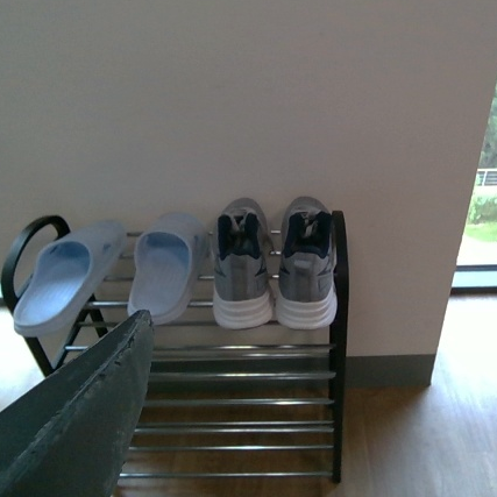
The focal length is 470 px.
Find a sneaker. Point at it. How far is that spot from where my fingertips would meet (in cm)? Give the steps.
Where the fingertips would meet: at (345, 327), depth ≈ 10.0 cm
Sneaker: at (306, 298), depth ≈ 58.3 cm
Ahead = object depth - fingertip depth = 58.3 - 10.0 = 48.3 cm
Right of the fingertips ≈ -1.1 cm
Down from the fingertips ≈ 7.2 cm
Straight-line distance = √(ahead² + right² + down²) = √(48.3² + (-1.1)² + 7.2²) = 48.8 cm
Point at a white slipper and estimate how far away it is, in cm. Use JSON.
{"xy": [71, 267], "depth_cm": 58.9}
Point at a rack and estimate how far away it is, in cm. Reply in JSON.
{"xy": [265, 406], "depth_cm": 95.8}
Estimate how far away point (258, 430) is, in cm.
89.7
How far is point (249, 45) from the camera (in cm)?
58.0
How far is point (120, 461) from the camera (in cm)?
8.7
